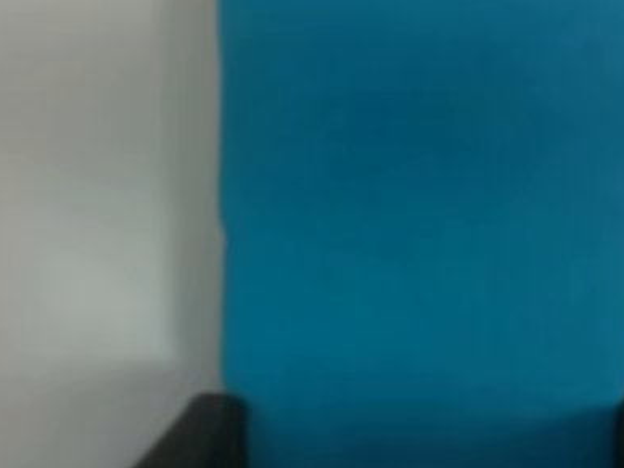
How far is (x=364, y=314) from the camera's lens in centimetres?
12.7

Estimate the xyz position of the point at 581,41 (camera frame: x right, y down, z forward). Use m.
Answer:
(0.033, -0.024, 0.119)

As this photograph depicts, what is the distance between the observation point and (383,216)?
4.92 inches

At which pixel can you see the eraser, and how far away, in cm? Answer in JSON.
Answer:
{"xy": [444, 225], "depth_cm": 12.5}

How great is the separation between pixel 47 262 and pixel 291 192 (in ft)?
0.122

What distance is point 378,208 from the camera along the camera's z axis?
125 millimetres

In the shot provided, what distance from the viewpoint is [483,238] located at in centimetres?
12.5

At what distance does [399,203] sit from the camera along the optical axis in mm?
125

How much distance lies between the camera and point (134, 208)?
13.5 centimetres

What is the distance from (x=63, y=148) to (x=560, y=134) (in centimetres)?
6.6

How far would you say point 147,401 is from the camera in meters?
0.139

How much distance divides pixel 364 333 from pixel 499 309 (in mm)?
18

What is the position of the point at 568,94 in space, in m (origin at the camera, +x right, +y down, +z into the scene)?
(0.032, -0.017, 0.120)

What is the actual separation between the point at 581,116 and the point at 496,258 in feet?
0.068

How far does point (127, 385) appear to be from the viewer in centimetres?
13.9
